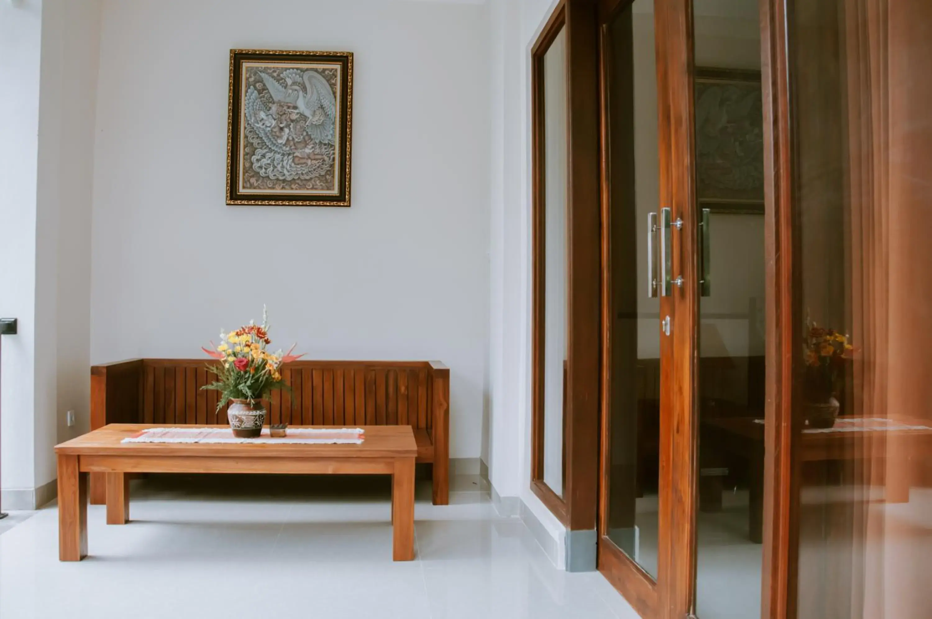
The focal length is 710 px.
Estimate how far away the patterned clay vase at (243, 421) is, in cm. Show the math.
Edge pixels: (227, 414), (265, 414)
Physical size ≈ 18.2 cm
Apparent size = 265 - 227 = 38 px
Depth = focal length · physical size / apparent size = 710 · 18.2 / 38 = 340.1 cm
